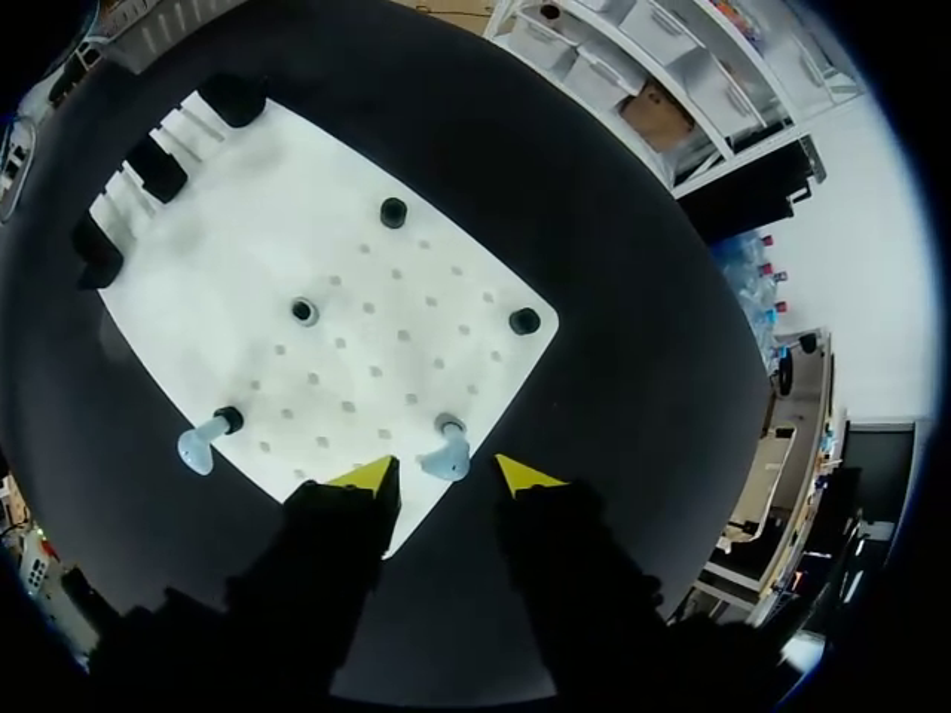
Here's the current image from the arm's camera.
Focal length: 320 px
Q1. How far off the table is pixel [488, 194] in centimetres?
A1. 0.0 centimeters.

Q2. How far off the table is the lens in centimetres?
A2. 14.5 centimeters.

